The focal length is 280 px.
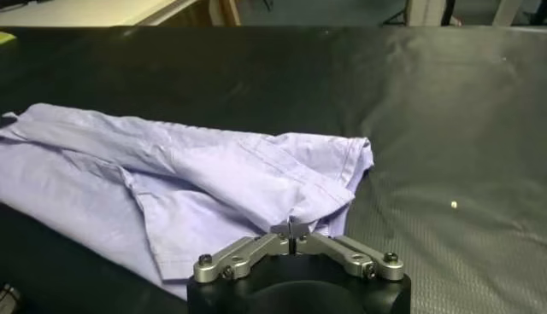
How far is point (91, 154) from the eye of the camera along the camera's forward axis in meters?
0.352

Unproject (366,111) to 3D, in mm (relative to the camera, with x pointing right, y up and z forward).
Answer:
(118, 65, 361)

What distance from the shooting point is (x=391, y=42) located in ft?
1.551

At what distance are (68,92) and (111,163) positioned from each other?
335mm

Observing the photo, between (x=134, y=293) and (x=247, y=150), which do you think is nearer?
(x=134, y=293)

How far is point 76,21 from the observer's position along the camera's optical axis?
95.3 centimetres

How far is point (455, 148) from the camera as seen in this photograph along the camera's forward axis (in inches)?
11.62

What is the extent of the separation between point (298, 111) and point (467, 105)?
20.6 centimetres

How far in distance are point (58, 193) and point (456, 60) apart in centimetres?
55.7

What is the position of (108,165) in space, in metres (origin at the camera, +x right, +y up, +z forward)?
(-0.197, -0.004, 0.330)

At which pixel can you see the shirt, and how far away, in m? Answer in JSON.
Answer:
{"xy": [214, 171], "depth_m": 0.283}

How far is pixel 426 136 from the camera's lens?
1.028ft

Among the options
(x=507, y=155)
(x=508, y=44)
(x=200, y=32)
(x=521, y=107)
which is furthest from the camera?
(x=200, y=32)

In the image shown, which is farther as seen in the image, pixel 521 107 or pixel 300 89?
pixel 300 89

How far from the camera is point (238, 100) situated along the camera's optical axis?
429 millimetres

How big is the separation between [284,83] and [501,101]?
0.283 meters

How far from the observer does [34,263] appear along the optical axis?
28.7cm

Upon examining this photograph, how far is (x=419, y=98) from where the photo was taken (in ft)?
1.183
